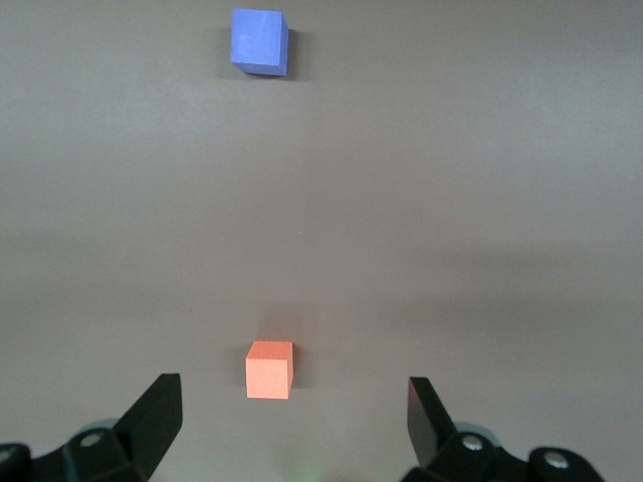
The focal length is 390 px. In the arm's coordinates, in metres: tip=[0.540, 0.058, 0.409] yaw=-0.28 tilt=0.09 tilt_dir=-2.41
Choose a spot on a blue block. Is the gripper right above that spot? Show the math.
Blue block: pixel (259, 30)
Going straight down, the gripper lands at: (326, 229)
Gap right in the image ≈ -0.075 m
Gap up in the image ≈ 0.252 m
Image right, in the arm's axes = (cos(yaw), sin(yaw)) = (cos(-0.28), sin(-0.28)) = (0.961, -0.276)
Image up, in the arm's axes = (-sin(yaw), cos(yaw)) = (0.276, 0.961)
Move = gap right * image right + gap up * image up = -0.075 * (0.961, -0.276) + 0.252 * (0.276, 0.961) = (-0.003, 0.263) m
New position = tip + move = (0.540, 0.058) + (-0.003, 0.263) = (0.537, 0.321) m
Length of the move = sqrt((-0.003)^2 + 0.263^2) = 0.263 m
Lined up (within 0.02 m)? 0.263 >= 0.02, so no
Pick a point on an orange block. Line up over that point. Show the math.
Orange block: pixel (268, 360)
Going straight down, the gripper lands at: (326, 229)
Gap right in the image ≈ -0.084 m
Gap up in the image ≈ -0.181 m
Image right, in the arm's axes = (cos(yaw), sin(yaw)) = (cos(-0.28), sin(-0.28)) = (0.961, -0.276)
Image up, in the arm's axes = (-sin(yaw), cos(yaw)) = (0.276, 0.961)
Move = gap right * image right + gap up * image up = -0.084 * (0.961, -0.276) + (-0.181) * (0.276, 0.961) = (-0.131, -0.151) m
New position = tip + move = (0.540, 0.058) + (-0.131, -0.151) = (0.409, -0.093) m
Length of the move = sqrt((-0.131)^2 + (-0.151)^2) = 0.200 m
Lined up to begin with (within 0.02 m)? 0.200 >= 0.02, so no
